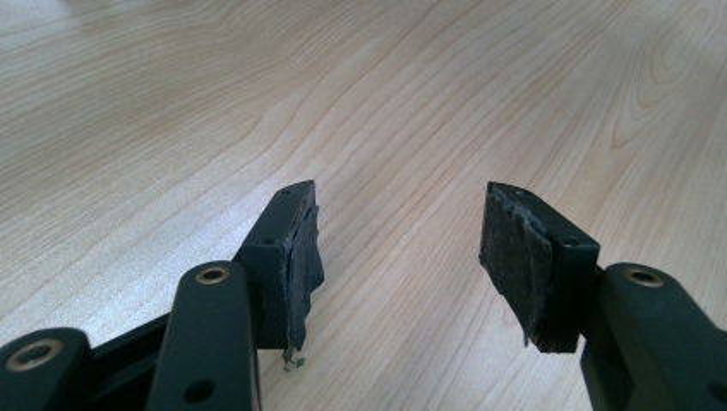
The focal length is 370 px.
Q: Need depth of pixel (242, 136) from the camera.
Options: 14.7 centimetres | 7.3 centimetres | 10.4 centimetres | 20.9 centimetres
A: 14.7 centimetres
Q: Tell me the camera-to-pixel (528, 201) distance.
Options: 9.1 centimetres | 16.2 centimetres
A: 9.1 centimetres
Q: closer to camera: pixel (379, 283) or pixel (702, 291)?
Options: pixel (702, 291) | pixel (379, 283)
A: pixel (379, 283)
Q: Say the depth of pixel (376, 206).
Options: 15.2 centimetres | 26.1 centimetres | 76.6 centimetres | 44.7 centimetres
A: 15.2 centimetres
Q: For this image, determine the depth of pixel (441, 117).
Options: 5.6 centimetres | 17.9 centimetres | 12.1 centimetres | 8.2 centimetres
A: 17.9 centimetres
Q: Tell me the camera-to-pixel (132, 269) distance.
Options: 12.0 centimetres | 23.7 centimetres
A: 12.0 centimetres
